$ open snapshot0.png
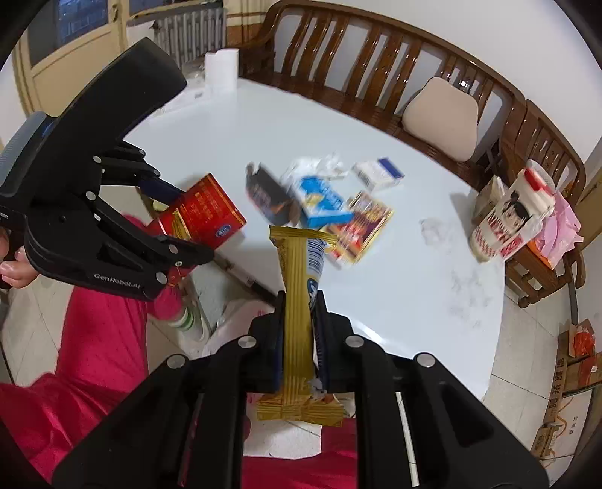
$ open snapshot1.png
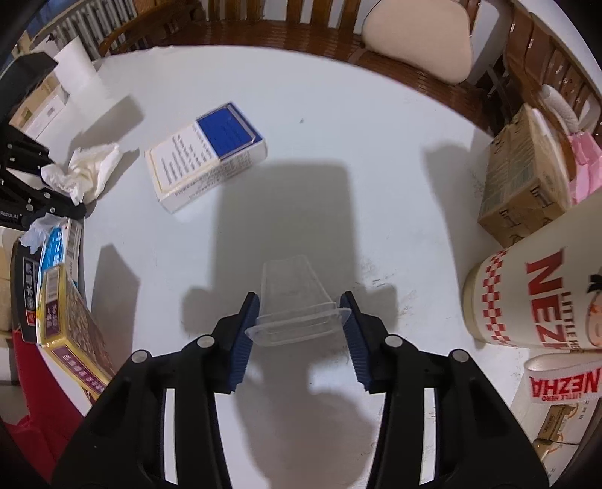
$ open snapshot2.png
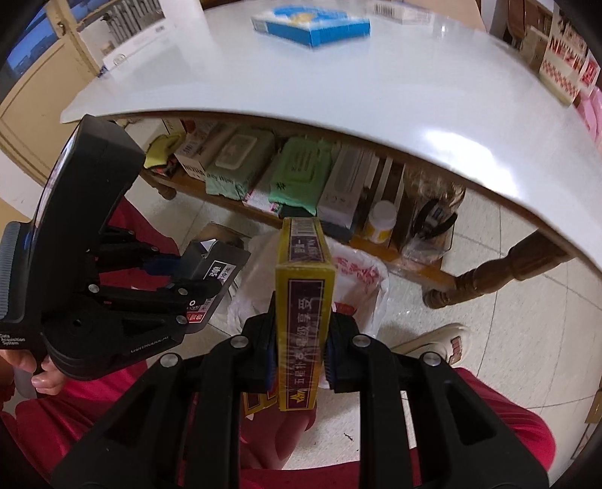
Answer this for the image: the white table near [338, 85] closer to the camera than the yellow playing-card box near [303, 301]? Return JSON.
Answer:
{"answer": false}
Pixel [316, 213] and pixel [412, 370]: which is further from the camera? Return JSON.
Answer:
{"answer": "pixel [316, 213]"}
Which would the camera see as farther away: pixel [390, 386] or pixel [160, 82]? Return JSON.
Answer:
{"answer": "pixel [160, 82]"}
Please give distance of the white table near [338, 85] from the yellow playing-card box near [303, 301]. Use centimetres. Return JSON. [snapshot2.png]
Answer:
{"answer_cm": 11.5}
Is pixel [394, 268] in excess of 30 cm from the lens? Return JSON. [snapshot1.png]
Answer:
{"answer": false}
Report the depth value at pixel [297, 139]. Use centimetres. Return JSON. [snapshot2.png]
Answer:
{"answer_cm": 45.6}
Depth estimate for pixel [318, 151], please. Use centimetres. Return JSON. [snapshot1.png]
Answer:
{"answer_cm": 16.6}
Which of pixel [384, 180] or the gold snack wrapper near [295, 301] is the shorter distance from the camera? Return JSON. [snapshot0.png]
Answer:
{"answer": "gold snack wrapper near [295, 301]"}
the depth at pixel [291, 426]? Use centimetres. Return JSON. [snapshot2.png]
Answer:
{"answer_cm": 30.8}
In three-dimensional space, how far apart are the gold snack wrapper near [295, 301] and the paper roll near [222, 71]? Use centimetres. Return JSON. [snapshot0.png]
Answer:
{"answer_cm": 65.7}
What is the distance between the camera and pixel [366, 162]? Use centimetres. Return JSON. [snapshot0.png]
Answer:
{"answer_cm": 39.7}
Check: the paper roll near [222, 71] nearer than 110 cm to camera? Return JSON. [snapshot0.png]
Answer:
{"answer": true}
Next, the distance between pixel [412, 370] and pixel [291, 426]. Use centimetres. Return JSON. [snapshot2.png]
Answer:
{"answer_cm": 37.5}
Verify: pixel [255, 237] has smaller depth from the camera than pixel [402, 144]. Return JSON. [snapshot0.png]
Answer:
{"answer": true}
